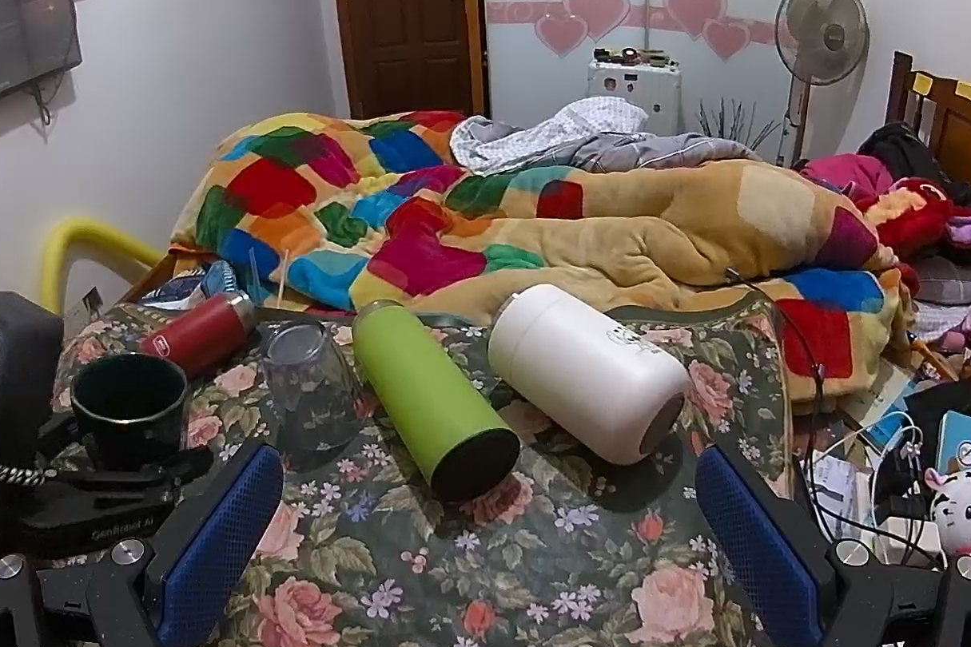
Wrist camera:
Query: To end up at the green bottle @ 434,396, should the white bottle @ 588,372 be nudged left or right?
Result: Left.
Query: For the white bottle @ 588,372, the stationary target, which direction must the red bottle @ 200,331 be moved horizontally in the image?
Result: Right.
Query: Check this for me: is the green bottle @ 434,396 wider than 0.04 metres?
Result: Yes.
